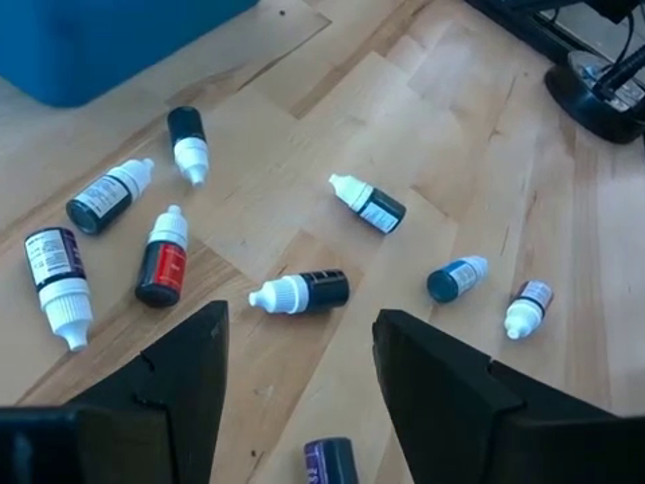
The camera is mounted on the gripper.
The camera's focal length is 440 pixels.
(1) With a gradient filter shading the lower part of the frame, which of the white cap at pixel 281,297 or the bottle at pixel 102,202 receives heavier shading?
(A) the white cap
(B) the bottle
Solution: A
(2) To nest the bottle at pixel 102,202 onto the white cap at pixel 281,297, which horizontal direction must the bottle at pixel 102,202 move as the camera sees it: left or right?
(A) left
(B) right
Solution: B
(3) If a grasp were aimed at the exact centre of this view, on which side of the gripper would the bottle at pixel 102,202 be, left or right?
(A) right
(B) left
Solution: B
